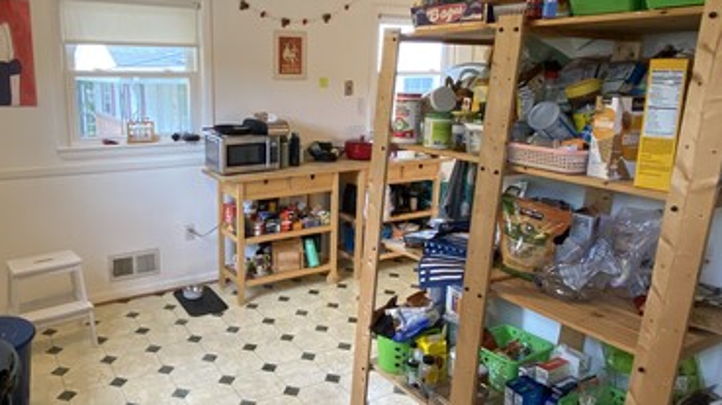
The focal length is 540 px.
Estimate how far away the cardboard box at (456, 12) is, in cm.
168.6
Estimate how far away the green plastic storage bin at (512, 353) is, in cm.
182.0
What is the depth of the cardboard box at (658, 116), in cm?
121.2
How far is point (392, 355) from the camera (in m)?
2.053
